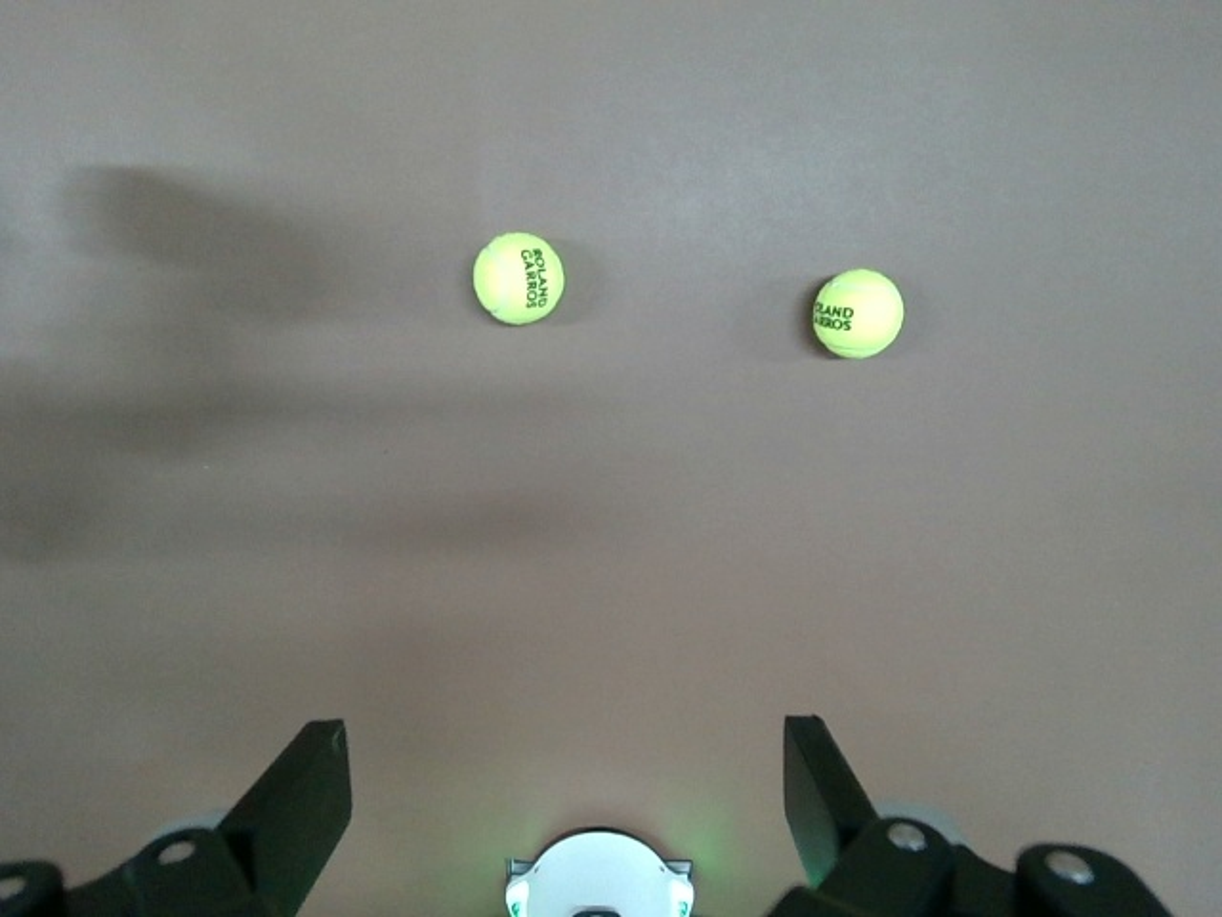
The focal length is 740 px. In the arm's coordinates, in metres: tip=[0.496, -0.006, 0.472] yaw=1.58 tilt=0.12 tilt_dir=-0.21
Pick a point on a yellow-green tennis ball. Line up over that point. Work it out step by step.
Yellow-green tennis ball: at (520, 272)
Going straight down, the gripper lands at: (611, 401)
Gap right in the image ≈ -0.065 m
Gap up in the image ≈ 0.107 m
Image right, in the arm's axes = (cos(yaw), sin(yaw)) = (cos(1.58), sin(1.58)) = (-0.009, 1.000)
Image up, in the arm's axes = (-sin(yaw), cos(yaw)) = (-1.000, -0.009)
Move = gap right × image right + gap up × image up = -0.065 × (-0.009, 1.000) + 0.107 × (-1.000, -0.009) = (-0.106, -0.066) m
New position = tip + move = (0.496, -0.006) + (-0.106, -0.066) = (0.390, -0.072) m
Length of the move = √((-0.106)² + (-0.066)²) = 0.125 m
Lined up to begin with (within 0.02 m)? 0.125 ≥ 0.02, so no
